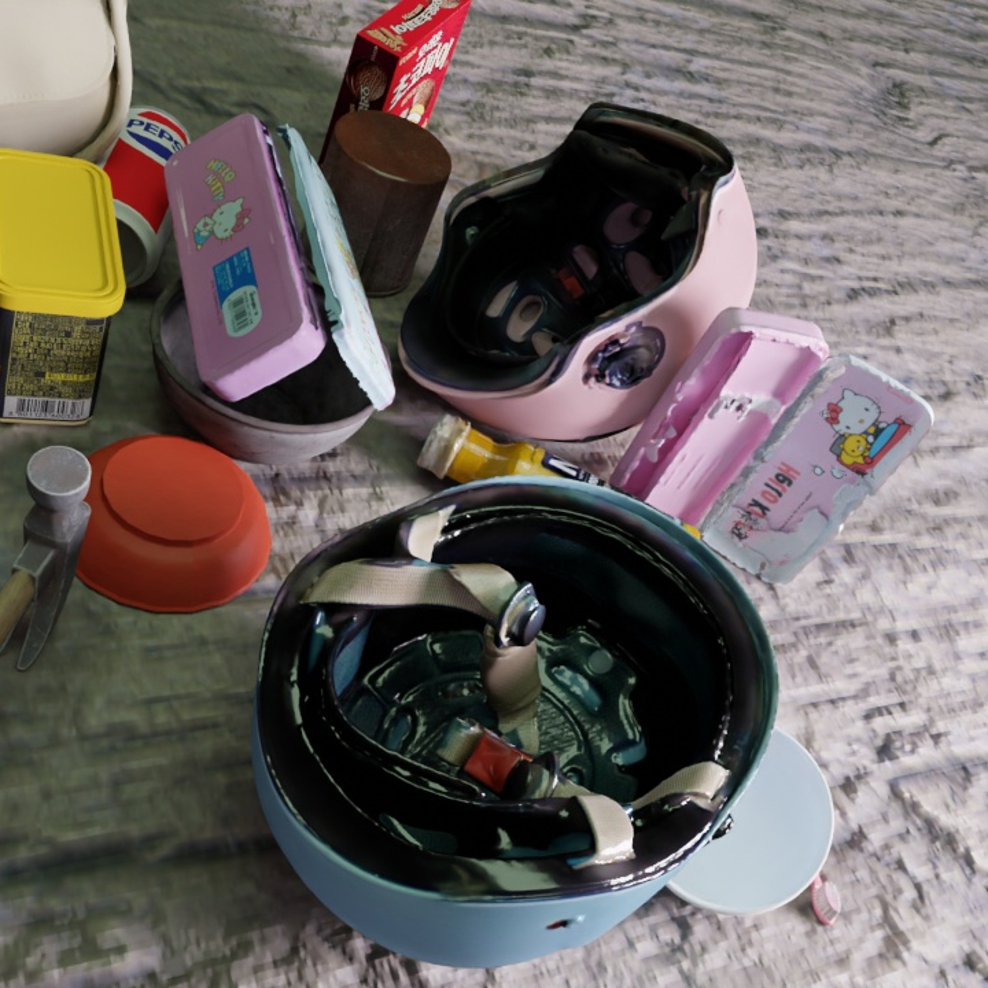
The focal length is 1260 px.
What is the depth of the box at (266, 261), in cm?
77.4
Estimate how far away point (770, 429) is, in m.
0.786
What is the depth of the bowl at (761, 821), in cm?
68.6
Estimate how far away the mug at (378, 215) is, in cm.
93.5
